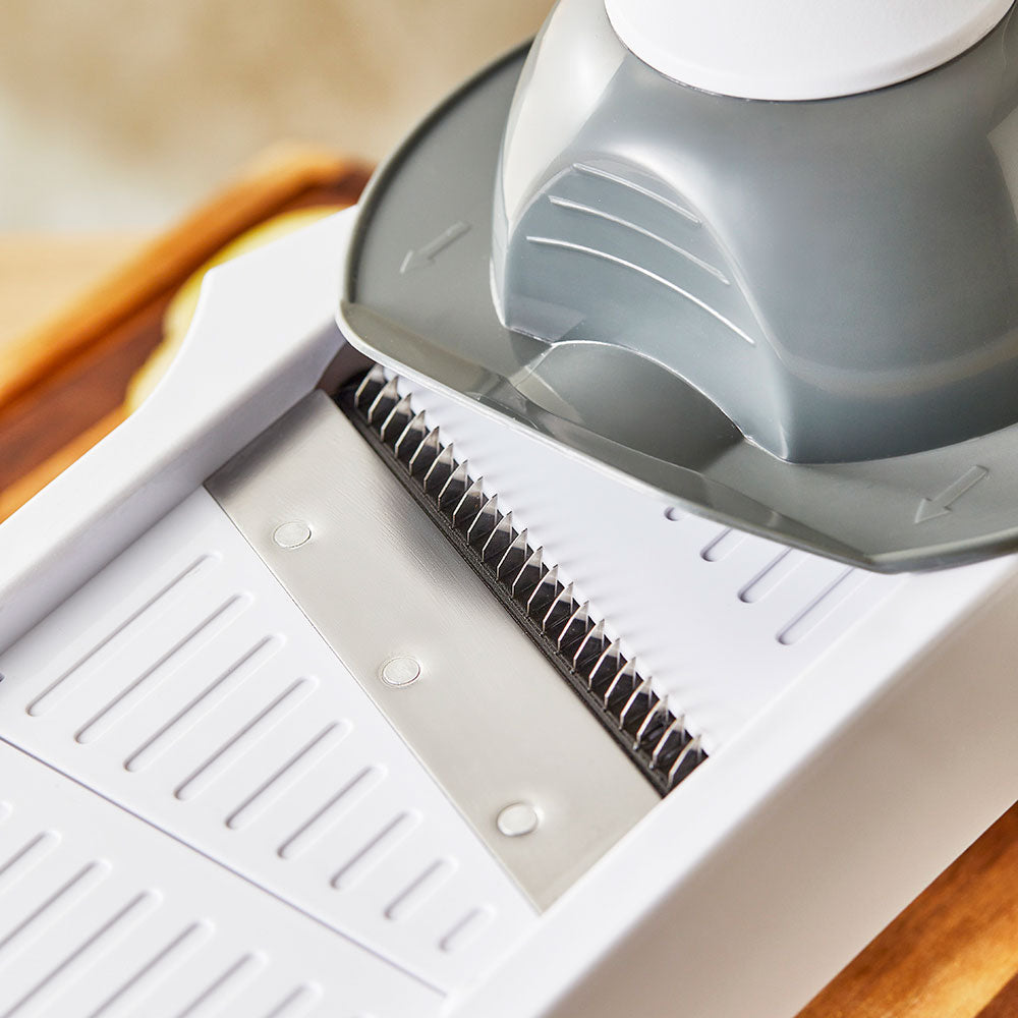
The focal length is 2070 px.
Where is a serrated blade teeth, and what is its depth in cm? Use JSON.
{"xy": [524, 581], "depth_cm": 34.9}
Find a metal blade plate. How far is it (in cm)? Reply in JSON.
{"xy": [432, 648], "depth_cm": 34.5}
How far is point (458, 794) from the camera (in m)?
0.33
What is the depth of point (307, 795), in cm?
33.5
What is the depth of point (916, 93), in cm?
30.6
